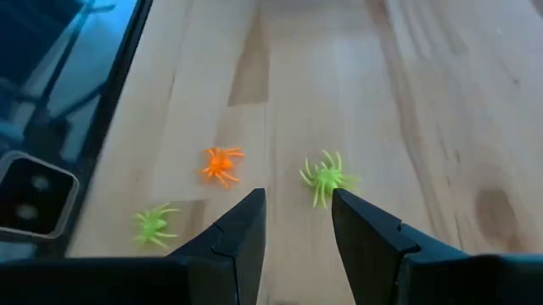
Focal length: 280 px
Is the green spider located at x=328, y=179 at a distance of less than 9 cm from the tips of the gripper fingers? True or false?

true

Is the orange spider located at x=221, y=164 at a distance of less than 20 cm from the tips of the gripper fingers? True or false?

true

